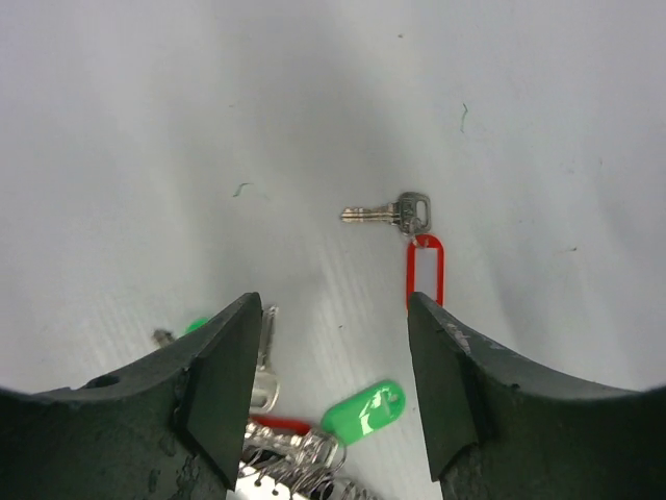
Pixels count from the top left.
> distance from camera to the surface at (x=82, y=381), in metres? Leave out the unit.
0.178
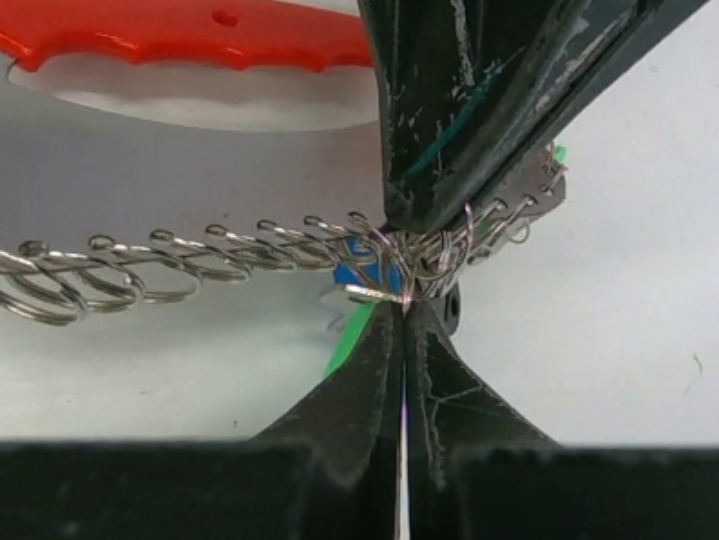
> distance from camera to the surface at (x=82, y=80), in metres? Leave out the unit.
0.172
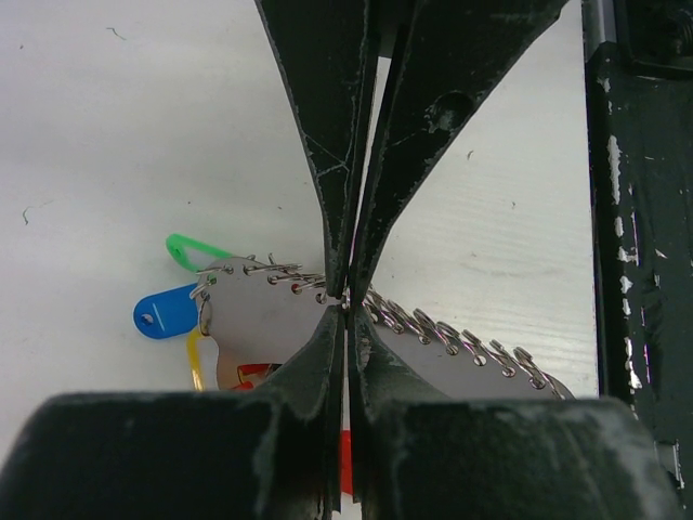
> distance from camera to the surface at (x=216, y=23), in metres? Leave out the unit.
0.278
